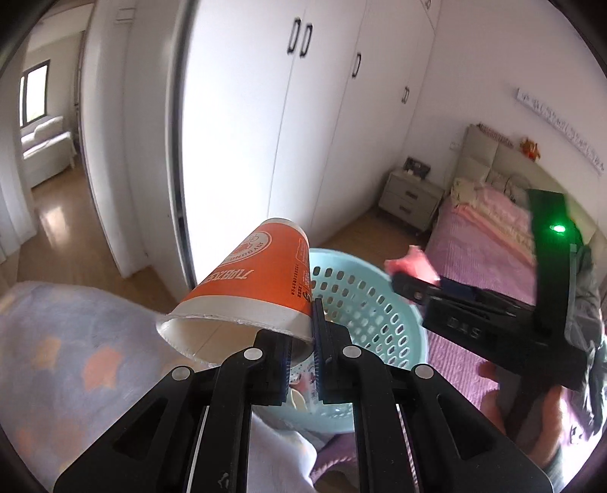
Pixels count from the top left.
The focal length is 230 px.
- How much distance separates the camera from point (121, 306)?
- 193 millimetres.
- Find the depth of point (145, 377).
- 151 millimetres.
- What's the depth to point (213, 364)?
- 122 millimetres.
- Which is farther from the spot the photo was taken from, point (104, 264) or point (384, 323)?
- Point (104, 264).
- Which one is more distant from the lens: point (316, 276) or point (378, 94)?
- Point (378, 94).
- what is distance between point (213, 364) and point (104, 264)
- 1458 millimetres.
